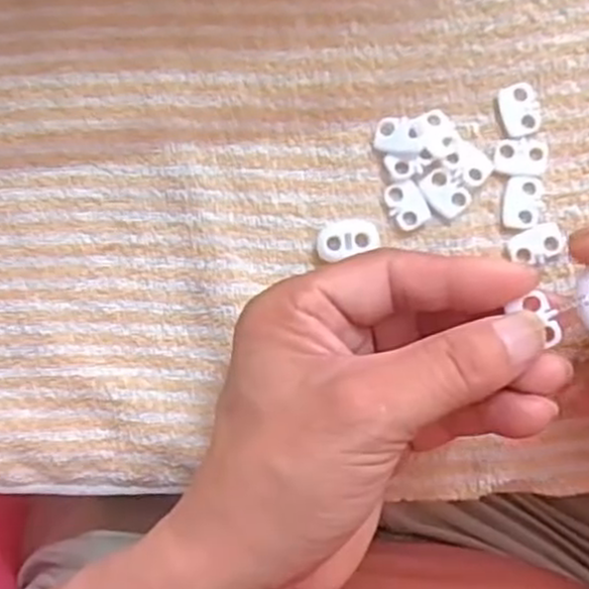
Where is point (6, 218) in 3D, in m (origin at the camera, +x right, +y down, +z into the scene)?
(-0.115, -0.030, 0.288)

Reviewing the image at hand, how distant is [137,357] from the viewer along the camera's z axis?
0.947ft

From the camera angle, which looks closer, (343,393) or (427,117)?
(343,393)

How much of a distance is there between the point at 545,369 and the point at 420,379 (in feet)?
0.148

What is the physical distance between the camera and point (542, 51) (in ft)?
0.970

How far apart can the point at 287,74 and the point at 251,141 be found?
2.8cm

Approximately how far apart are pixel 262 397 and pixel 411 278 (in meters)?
0.060

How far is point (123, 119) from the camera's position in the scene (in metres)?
0.290

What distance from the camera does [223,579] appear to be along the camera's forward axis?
0.706 ft

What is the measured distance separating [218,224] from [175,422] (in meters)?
0.078

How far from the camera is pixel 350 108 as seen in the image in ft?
0.964

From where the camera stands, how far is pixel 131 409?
28.4 cm

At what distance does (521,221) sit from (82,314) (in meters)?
0.168

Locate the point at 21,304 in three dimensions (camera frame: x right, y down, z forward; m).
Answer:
(-0.109, 0.004, 0.286)

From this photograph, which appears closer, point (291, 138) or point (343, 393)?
point (343, 393)

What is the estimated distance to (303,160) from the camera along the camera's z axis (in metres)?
0.293

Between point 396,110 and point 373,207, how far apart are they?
0.119 ft

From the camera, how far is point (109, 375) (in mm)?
285

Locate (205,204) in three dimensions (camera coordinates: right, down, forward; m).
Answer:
(-0.035, -0.034, 0.288)

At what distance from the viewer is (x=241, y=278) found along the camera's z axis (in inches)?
11.35

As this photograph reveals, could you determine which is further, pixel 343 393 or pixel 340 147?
pixel 340 147
